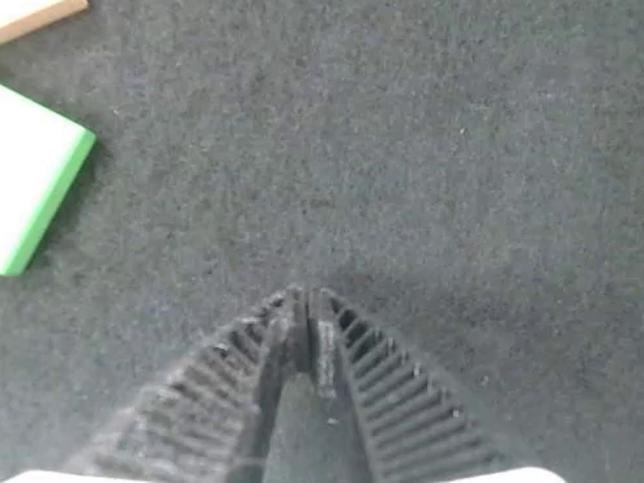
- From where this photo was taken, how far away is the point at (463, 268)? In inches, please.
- That's 5.8 inches.
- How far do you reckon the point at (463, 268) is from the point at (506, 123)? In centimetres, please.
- About 3.8 centimetres, straight-line.
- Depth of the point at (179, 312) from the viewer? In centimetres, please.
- The point at (179, 312) sits about 13.8 centimetres away.
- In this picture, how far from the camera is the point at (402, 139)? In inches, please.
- It's 5.8 inches away.
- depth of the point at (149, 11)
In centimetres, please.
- 14.7 centimetres.
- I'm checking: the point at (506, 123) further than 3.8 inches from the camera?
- Yes
